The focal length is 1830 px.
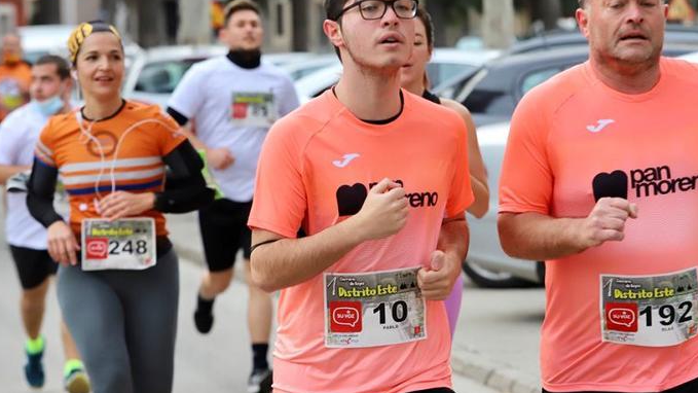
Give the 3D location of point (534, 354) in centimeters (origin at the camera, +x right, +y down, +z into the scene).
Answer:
(103, 88, 1017)

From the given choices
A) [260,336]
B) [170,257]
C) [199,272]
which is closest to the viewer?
[170,257]

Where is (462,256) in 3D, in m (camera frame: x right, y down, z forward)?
(0.30, 0.16, 4.86)

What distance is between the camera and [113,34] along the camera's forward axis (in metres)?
7.11

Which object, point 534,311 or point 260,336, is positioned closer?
point 260,336

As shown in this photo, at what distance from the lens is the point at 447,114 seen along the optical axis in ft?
15.8

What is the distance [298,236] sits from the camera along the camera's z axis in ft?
15.4

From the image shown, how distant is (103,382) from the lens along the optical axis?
21.7ft

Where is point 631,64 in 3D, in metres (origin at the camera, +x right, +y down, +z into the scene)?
(0.72, -0.34, 4.64)

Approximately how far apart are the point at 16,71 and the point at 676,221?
1560cm

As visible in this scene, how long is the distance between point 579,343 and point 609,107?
0.61m

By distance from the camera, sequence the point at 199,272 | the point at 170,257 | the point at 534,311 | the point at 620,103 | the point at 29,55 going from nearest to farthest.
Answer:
1. the point at 620,103
2. the point at 170,257
3. the point at 534,311
4. the point at 199,272
5. the point at 29,55

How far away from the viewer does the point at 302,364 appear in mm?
4670

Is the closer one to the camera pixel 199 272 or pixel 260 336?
pixel 260 336

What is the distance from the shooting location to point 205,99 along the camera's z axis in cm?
1016

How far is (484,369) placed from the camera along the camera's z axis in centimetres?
965

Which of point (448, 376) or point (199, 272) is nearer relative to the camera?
point (448, 376)

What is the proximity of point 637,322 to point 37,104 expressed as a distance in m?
5.62

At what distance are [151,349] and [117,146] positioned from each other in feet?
2.71

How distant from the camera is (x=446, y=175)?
15.7ft

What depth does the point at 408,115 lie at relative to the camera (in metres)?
4.72

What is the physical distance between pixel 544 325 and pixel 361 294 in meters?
0.51

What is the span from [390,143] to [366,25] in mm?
312
